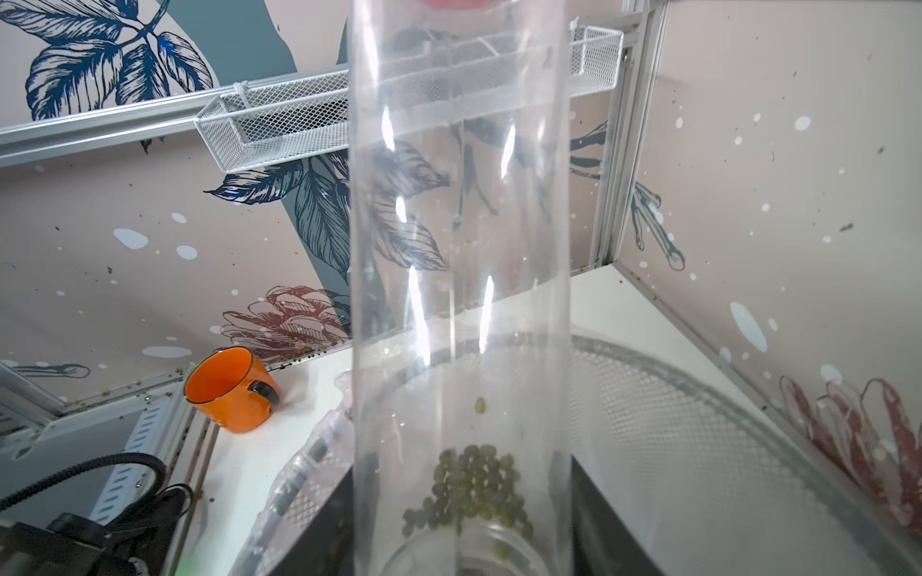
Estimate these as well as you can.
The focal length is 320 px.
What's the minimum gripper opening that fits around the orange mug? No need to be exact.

118 millimetres.

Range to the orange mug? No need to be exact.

421 millimetres.

